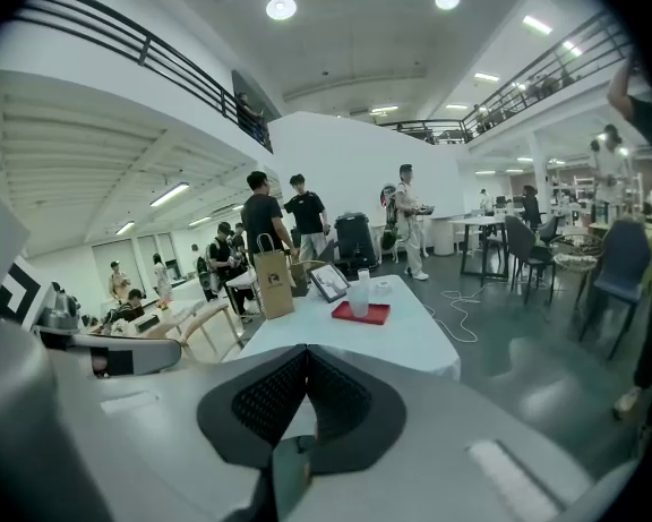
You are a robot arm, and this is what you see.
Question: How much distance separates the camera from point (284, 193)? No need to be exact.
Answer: 3.26 m

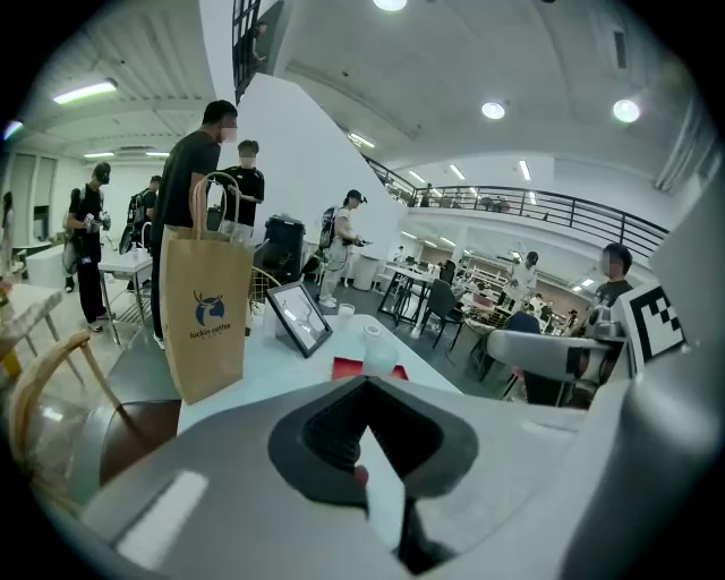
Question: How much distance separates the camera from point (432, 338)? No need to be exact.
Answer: 2.22 m

